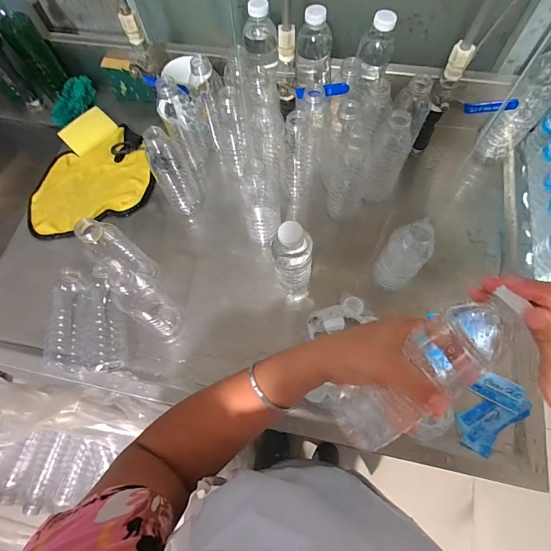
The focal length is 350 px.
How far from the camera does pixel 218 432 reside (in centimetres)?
33.5

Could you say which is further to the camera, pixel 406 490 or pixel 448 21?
pixel 406 490

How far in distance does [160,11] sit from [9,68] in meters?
0.331

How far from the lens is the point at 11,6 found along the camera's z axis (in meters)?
0.641

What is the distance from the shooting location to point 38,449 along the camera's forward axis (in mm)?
722

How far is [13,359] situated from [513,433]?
2.715ft

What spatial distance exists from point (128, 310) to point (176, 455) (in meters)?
0.224

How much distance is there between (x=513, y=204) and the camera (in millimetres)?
620

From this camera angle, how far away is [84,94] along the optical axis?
29.18 inches

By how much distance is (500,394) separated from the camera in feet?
1.633

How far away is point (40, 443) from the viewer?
72.2cm

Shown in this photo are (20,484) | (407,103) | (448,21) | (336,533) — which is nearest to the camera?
(336,533)

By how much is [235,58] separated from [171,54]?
0.213 m

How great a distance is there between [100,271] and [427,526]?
127.4 centimetres

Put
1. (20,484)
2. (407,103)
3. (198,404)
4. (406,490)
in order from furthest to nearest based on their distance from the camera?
(406,490) → (20,484) → (407,103) → (198,404)

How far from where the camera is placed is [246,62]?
0.566m

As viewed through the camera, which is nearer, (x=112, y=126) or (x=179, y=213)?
(x=179, y=213)

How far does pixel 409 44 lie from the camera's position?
648mm

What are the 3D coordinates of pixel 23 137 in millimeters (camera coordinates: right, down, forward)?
(-714, -391, 987)

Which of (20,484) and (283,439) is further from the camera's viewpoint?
(283,439)

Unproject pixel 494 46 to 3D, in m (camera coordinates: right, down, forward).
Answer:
(0.386, -0.404, 0.629)

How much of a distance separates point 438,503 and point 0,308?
1.361 metres

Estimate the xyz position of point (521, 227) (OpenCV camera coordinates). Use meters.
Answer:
(0.417, -0.081, 0.600)
